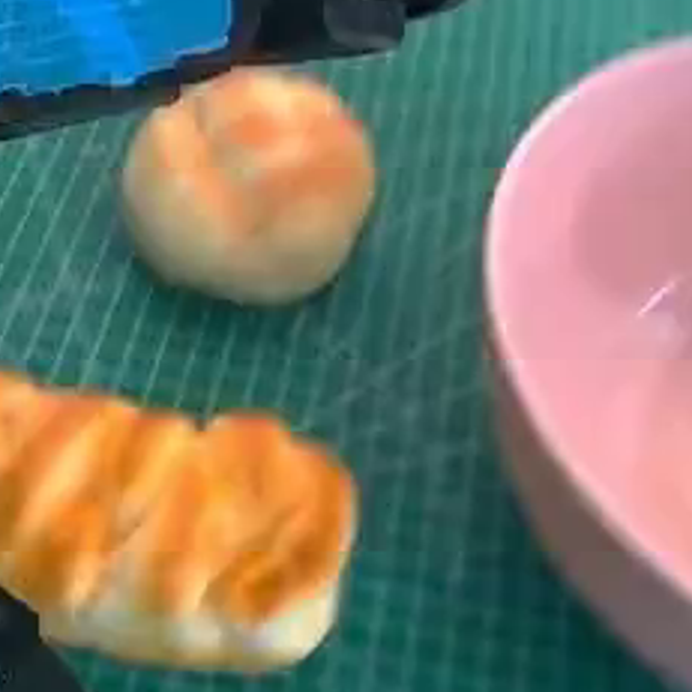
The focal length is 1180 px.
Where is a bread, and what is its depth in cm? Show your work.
Location: (166, 540)
Edges: (109, 651), (149, 408)
Size in pixels = sqrt((149 - 109)**2 + (651 - 408)**2) = 246 px
True size ~ 5.9 cm
Distance from the camera = focal length * true size / size in pixels = 1180 * 5.9 / 246 = 28.3 cm
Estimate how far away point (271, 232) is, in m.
0.34
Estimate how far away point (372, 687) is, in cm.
29.5
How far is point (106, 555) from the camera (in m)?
0.27
